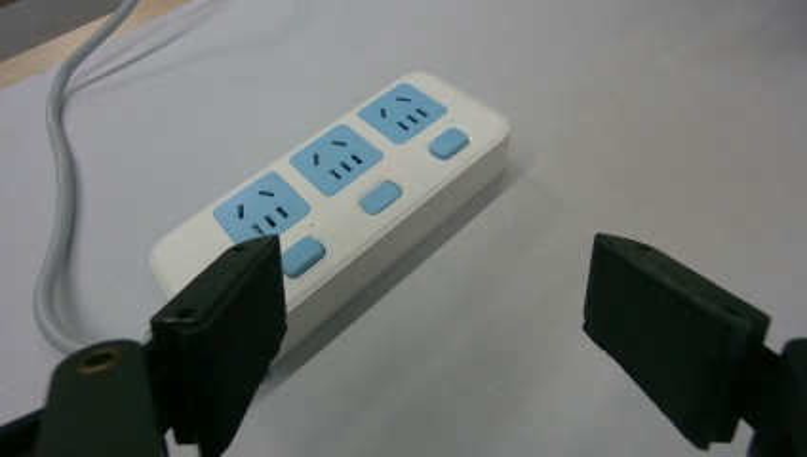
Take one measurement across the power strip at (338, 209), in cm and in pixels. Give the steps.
Real size ≈ 7.2 cm
Opposite edges: (292, 152), (386, 267)
Apparent size = √((386 − 292)² + (267 − 152)²) = 149 px
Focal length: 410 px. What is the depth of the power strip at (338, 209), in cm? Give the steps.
Depth = focal length × real size / apparent size = 410 × 7.2 / 149 = 19.8 cm
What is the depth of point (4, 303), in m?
0.204
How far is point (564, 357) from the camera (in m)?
0.166
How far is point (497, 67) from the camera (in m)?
0.268
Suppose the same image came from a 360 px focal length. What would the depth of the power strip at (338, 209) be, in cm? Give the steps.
Depth = focal length × real size / apparent size = 360 × 7.2 / 149 = 17.4 cm
